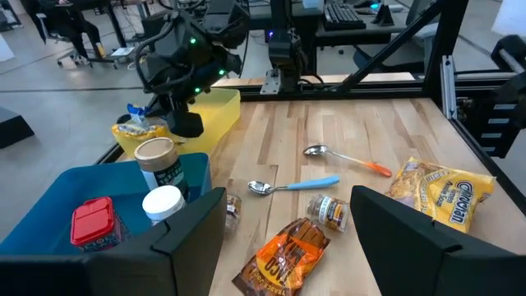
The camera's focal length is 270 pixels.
Query: Which way, leftward or rightward in the camera's view, must the orange handle be slid to knock into the snack packet near (273, 275)?
Result: Leftward.
Query: If the arm carries something sideways from the snack packet near (273, 275) to the orange handle, which direction does it move across the picture, left or right?
Result: Right.
Query: If I poke the red-lidded container near (99, 230) on its left side, will it slide toward the centre of the photo?
Result: Yes.
Query: Which of the snack packet near (273, 275) or the orange handle leaves more empty space between itself and the top of the image?
Result: The snack packet.
